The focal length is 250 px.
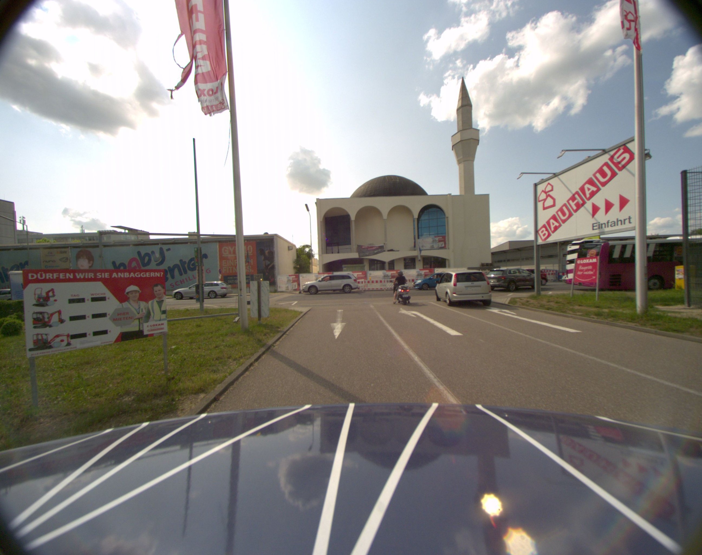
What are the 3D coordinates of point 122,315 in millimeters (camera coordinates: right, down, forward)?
(-3180, 482, 3415)

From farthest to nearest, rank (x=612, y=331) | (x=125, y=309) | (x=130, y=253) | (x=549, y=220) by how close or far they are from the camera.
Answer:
(x=130, y=253), (x=549, y=220), (x=612, y=331), (x=125, y=309)

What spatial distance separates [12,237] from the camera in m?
74.0

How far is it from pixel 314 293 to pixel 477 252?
77.1 ft

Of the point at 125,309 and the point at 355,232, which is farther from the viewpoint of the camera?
the point at 355,232

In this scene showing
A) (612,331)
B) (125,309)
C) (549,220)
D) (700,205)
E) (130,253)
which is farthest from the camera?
(130,253)

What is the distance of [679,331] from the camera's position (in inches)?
224

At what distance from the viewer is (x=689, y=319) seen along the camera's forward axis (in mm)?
6407

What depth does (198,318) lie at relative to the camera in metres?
10.1

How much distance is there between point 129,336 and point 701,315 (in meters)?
13.2

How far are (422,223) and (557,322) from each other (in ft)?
93.0

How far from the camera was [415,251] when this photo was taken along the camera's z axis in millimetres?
32787

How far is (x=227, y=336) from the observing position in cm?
647

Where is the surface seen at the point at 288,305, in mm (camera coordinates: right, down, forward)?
(-3950, 1568, 15282)

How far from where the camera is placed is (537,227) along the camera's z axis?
11.7 metres

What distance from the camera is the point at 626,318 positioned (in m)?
6.96

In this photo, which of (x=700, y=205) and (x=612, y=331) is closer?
(x=612, y=331)

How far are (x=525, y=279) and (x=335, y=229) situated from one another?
26964 mm

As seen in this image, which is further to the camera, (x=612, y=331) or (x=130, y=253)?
(x=130, y=253)

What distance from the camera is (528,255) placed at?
39.1 m

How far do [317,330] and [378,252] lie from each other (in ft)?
85.7

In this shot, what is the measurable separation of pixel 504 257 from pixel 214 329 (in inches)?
1961

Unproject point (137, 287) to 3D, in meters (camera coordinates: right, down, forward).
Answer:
(-3.09, 0.10, 3.55)
